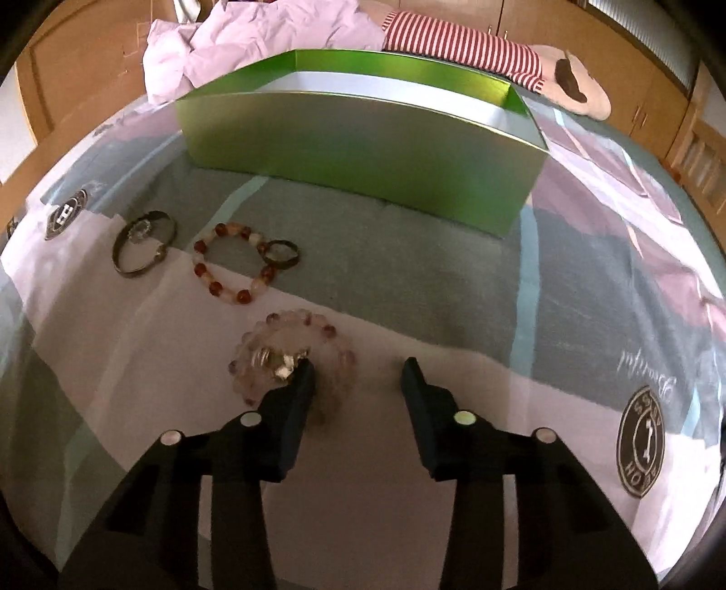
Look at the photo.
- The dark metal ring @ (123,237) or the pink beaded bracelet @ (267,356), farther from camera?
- the dark metal ring
